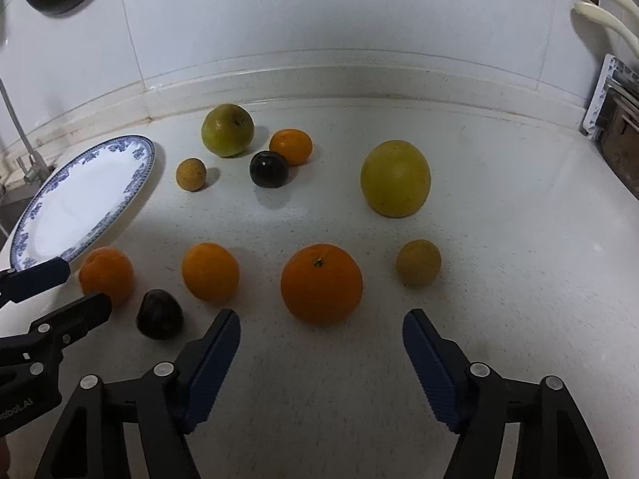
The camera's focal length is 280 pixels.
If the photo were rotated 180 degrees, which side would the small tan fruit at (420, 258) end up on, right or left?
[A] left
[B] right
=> [A] left
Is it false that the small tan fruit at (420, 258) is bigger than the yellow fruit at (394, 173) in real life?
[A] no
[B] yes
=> [B] yes
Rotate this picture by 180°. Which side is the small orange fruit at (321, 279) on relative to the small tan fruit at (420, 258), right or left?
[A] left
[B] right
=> [B] right
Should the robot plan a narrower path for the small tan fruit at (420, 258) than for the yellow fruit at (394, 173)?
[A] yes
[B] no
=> [A] yes
